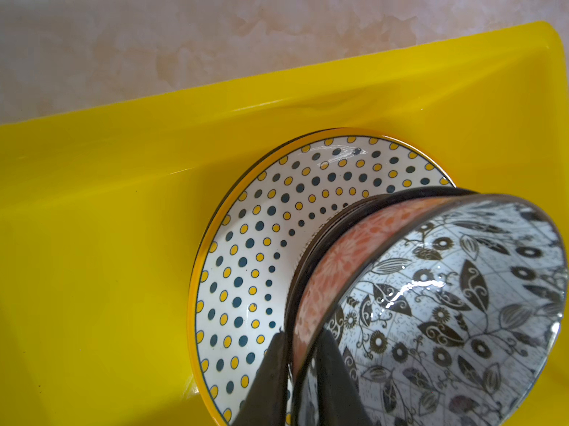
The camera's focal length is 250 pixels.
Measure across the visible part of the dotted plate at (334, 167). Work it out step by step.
Real size ≈ 16.3 cm
Edge pixels: (190, 351), (387, 136)
Size in pixels = √((387 − 190)² + (351 − 136)²) = 292 px
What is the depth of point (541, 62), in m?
0.14
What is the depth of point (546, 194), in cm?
15.9
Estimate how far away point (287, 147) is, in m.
0.14
